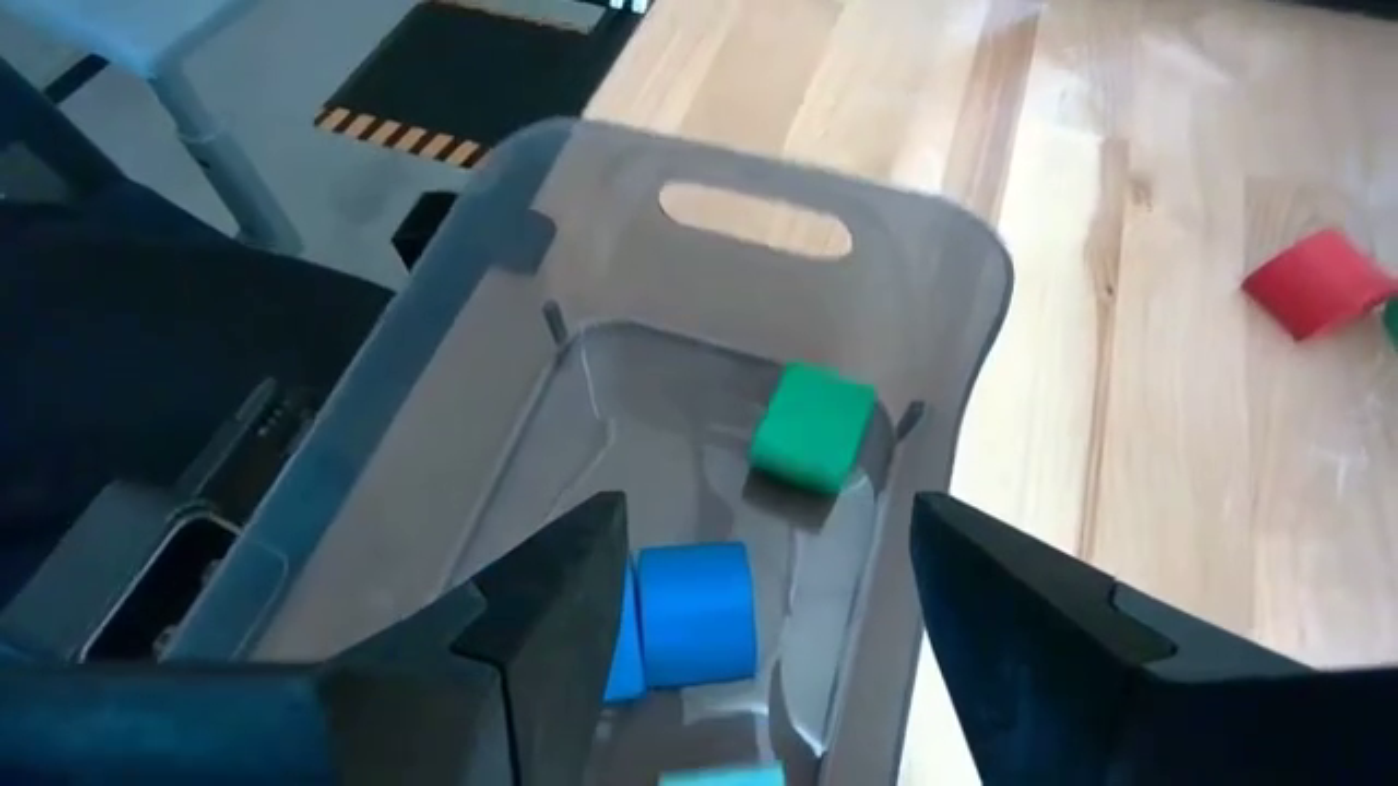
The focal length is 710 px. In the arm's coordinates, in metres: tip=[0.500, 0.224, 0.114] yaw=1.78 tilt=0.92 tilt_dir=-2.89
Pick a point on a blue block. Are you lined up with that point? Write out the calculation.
Blue block: at (695, 612)
Spot straight below the gripper: (763, 645)
Gap right in the image: about -0.017 m
Gap up in the image: about 0.007 m
Image right, in the arm's axes = (cos(yaw), sin(yaw)) = (cos(1.78), sin(1.78)) = (-0.208, 0.978)
Image up, in the arm's axes = (-sin(yaw), cos(yaw)) = (-0.978, -0.208)
Move = gap right * image right + gap up * image up = -0.017 * (-0.208, 0.978) + 0.007 * (-0.978, -0.208) = (-0.003, -0.018) m
New position = tip + move = (0.500, 0.224) + (-0.003, -0.018) = (0.497, 0.206) m
Length of the move = sqrt((-0.003)^2 + (-0.018)^2) = 0.018 m
Lined up (within 0.02 m)? 0.018 < 0.02, so yes
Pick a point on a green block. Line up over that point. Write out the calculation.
Green block: at (813, 426)
Spot straight below the gripper: (763, 645)
Gap right in the image: about 0.017 m
Gap up in the image: about 0.062 m
Image right, in the arm's axes = (cos(yaw), sin(yaw)) = (cos(1.78), sin(1.78)) = (-0.208, 0.978)
Image up, in the arm's axes = (-sin(yaw), cos(yaw)) = (-0.978, -0.208)
Move = gap right * image right + gap up * image up = 0.017 * (-0.208, 0.978) + 0.062 * (-0.978, -0.208) = (-0.064, 0.004) m
New position = tip + move = (0.500, 0.224) + (-0.064, 0.004) = (0.436, 0.228) m
Length of the move = sqrt((-0.064)^2 + 0.004^2) = 0.064 m
Lined up already (within 0.02 m)? 0.064 >= 0.02, so no
